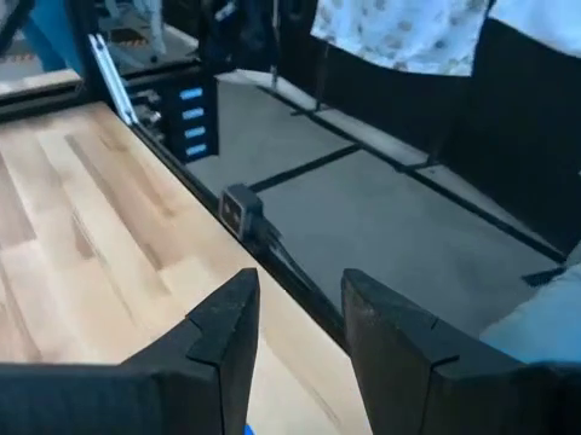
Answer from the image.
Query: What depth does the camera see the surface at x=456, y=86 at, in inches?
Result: 91.7 inches.
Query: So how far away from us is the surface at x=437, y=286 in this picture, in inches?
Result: 71.1 inches.
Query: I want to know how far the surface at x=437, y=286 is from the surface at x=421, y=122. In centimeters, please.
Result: 125.5 centimeters.
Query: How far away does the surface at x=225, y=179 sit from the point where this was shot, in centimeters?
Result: 224.5 centimeters.
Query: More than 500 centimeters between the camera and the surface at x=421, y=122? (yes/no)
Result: No.
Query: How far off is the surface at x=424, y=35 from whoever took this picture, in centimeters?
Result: 236.4 centimeters.
